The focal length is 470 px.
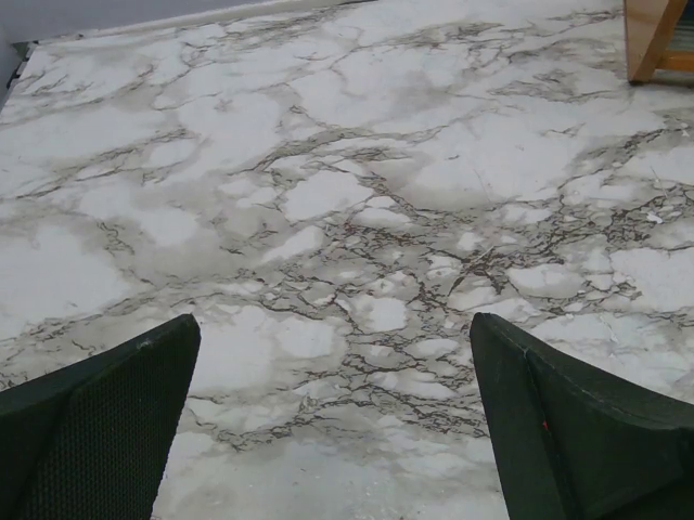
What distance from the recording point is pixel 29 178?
34.6 cm

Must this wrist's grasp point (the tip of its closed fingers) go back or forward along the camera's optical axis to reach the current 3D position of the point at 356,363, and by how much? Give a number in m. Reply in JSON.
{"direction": "forward", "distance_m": 0.089}

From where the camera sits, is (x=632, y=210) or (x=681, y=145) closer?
(x=632, y=210)

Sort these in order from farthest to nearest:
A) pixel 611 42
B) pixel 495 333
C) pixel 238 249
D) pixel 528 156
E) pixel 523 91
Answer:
pixel 611 42
pixel 523 91
pixel 528 156
pixel 238 249
pixel 495 333

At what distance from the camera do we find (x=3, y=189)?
0.342 meters

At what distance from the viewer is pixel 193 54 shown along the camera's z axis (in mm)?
426

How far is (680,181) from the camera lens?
0.289 metres

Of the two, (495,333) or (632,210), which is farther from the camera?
(632,210)

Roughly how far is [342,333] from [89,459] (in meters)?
0.168

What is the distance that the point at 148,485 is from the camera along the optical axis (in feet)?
0.369

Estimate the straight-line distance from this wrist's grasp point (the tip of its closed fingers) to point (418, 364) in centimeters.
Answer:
10.0

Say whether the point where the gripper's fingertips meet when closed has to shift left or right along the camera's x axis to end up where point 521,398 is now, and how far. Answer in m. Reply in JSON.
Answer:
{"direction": "right", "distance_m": 0.044}

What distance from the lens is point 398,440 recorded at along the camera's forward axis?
21.5cm

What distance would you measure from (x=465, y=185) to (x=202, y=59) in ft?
0.888

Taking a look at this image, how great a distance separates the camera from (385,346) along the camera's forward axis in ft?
0.797

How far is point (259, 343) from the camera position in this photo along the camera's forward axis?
0.250 m

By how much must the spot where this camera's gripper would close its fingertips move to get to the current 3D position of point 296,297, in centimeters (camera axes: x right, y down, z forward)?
(-2.4, 0.1, 11.6)

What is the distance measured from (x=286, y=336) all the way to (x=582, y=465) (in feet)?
0.616

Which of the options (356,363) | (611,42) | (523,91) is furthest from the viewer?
(611,42)

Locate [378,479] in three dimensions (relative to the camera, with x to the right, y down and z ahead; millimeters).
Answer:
(14, 97, 206)

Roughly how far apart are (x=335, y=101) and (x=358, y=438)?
0.256m

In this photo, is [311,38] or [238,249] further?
[311,38]

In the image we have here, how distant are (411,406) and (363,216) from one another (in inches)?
4.85

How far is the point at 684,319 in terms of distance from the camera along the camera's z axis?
23.5cm

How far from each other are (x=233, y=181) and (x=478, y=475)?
235mm

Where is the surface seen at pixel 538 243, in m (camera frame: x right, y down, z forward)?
(0.112, -0.010, 0.271)

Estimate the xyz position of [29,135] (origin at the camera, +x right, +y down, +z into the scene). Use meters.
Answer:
(-0.252, -0.099, 0.377)
